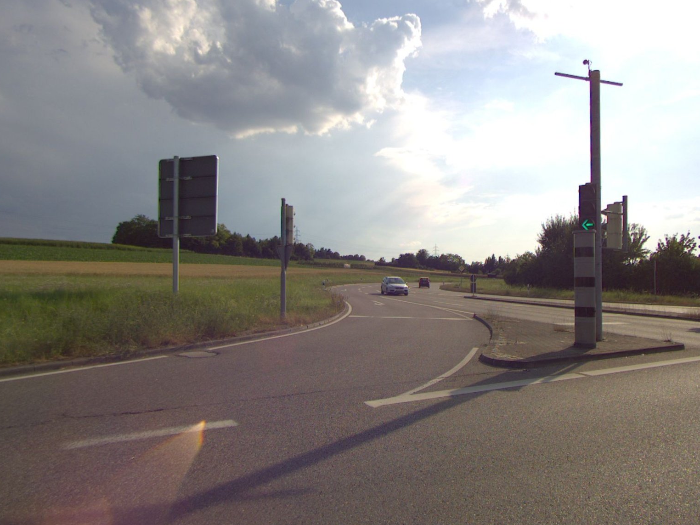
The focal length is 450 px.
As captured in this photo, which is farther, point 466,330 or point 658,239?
point 658,239

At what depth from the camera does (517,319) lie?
13838mm

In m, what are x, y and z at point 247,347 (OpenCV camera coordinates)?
(-1.99, 1.59, 8.86)

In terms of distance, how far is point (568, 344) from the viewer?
9063mm

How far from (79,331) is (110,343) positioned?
60cm

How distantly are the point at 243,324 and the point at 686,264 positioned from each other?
42632 mm

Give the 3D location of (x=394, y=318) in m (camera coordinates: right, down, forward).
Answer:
(1.49, 1.79, 14.97)

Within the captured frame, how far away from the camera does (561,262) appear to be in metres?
50.7

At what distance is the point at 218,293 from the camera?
50.2 ft

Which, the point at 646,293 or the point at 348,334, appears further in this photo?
the point at 646,293

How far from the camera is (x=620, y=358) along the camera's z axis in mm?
8124

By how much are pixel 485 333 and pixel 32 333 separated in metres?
9.39

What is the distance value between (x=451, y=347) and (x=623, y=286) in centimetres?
4207

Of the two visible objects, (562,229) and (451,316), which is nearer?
(451,316)

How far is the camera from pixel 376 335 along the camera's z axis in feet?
35.6

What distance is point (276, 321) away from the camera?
1270cm

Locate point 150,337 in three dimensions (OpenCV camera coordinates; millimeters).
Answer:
(-3719, 1352, 8573)

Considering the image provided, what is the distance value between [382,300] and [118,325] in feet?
55.6

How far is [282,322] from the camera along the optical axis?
1237 cm

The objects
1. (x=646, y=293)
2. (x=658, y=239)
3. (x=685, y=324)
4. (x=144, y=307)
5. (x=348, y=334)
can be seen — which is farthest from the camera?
(x=658, y=239)

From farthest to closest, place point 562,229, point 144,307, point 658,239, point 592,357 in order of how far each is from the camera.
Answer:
point 562,229 > point 658,239 > point 144,307 > point 592,357

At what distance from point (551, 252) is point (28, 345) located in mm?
53577

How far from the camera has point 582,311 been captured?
929cm
